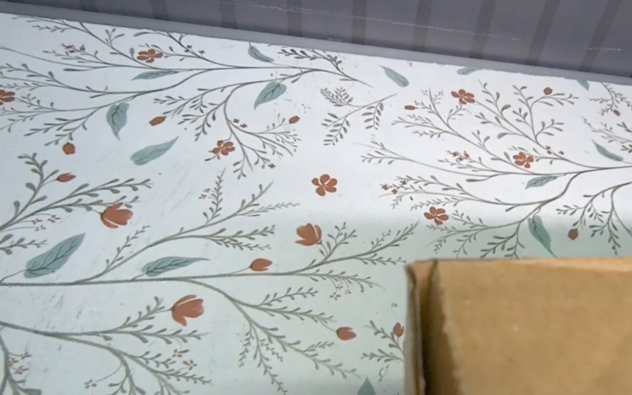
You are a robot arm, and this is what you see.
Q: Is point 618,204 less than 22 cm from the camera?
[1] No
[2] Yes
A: 1
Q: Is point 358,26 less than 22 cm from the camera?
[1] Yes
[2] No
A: 2
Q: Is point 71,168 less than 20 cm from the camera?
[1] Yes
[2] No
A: 2
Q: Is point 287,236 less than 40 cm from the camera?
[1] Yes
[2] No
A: 1
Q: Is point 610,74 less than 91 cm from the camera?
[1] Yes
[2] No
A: 1
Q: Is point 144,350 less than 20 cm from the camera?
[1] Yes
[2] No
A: 2
